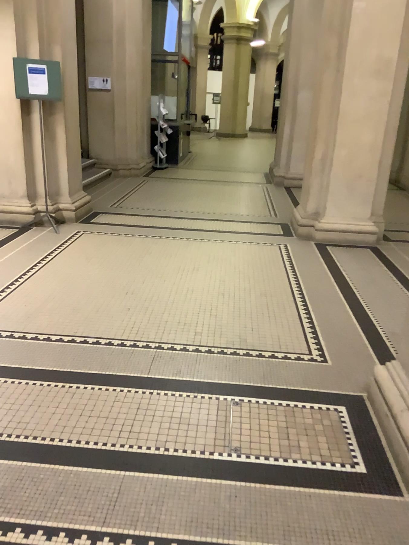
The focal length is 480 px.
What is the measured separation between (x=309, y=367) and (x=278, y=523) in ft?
3.90

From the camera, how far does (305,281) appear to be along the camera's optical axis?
4.21 metres

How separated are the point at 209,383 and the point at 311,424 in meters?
0.60

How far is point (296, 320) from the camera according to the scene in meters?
3.49

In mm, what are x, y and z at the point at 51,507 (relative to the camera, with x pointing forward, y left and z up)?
(1786, 568, -875)

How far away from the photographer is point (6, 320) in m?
3.26

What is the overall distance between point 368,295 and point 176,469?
8.50 feet

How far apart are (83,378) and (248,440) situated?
981mm

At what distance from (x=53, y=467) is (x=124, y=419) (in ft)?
1.38

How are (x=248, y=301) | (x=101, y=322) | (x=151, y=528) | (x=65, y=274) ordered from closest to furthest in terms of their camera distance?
(x=151, y=528) < (x=101, y=322) < (x=248, y=301) < (x=65, y=274)

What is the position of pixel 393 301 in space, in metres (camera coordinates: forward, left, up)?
(3.91, -1.54, -0.24)

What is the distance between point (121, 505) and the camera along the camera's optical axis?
72.0 inches

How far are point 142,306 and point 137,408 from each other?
1.25 metres

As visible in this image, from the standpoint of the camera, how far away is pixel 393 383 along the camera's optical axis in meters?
2.38

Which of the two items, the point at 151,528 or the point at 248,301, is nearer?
the point at 151,528

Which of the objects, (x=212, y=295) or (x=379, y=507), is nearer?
(x=379, y=507)

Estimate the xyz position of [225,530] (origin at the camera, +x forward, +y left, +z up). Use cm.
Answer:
(180, -8, -97)

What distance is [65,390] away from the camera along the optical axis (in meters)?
2.53

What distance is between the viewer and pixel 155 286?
397cm

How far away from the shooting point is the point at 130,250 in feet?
15.8

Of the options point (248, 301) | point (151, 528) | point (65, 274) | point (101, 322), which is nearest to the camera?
point (151, 528)

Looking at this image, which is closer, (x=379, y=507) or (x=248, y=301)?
(x=379, y=507)

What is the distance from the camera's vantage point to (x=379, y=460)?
83.9 inches
